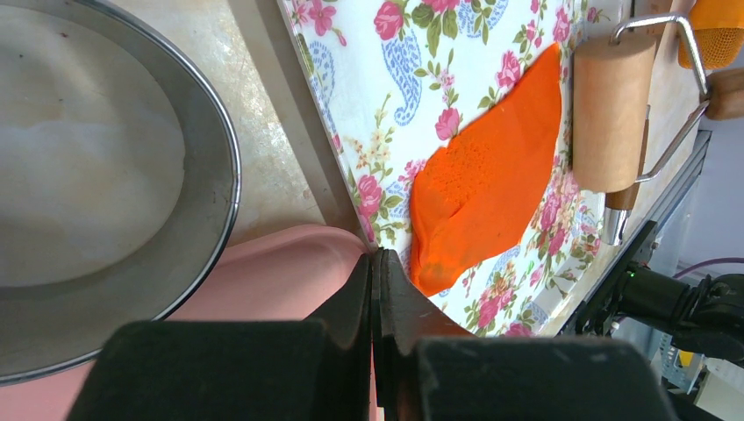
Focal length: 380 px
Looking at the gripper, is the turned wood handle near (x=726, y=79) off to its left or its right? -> Should be right.
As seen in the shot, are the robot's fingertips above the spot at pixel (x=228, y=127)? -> No.
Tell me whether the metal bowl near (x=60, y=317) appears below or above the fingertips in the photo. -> The metal bowl near (x=60, y=317) appears below the fingertips in the photo.
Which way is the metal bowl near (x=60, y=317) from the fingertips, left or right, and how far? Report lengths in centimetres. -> That's 7.8 centimetres left.
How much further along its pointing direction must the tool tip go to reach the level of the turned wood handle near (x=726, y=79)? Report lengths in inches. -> Something like 4.9 inches.
